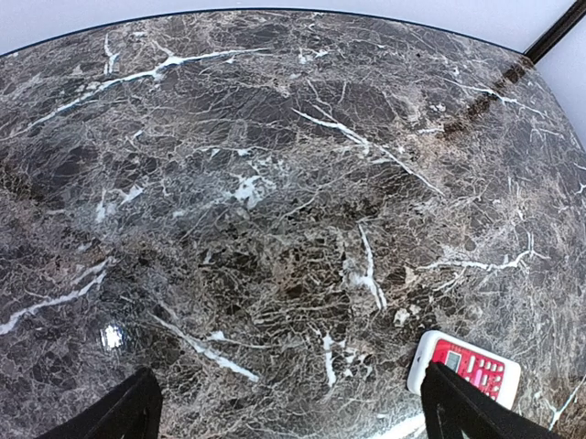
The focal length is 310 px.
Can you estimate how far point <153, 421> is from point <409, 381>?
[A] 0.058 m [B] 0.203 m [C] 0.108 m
B

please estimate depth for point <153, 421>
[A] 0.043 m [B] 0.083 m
B

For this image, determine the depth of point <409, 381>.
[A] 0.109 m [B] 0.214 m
B

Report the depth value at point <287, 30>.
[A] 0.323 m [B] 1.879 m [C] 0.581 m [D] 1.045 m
A

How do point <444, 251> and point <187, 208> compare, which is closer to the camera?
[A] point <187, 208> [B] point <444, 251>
A

